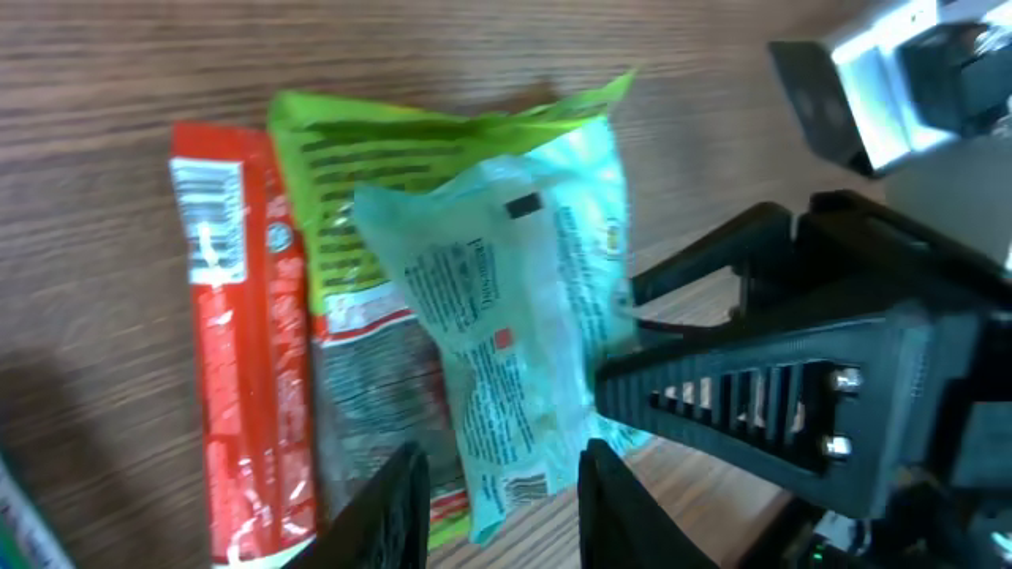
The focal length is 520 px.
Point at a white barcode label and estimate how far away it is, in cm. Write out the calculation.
Pixel: (206, 179)
Edge pixels: (205, 160), (212, 283)
Apparent size = sqrt((212 - 205)^2 + (283 - 160)^2) = 123 px
Actual size: about 3.3 cm
Distance = focal length * actual size / apparent size = 520 * 3.3 / 123 = 14.0 cm
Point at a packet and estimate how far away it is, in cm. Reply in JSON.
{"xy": [247, 266], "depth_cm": 14.0}
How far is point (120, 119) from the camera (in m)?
0.13
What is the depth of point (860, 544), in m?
0.43
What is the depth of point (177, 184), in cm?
13.2
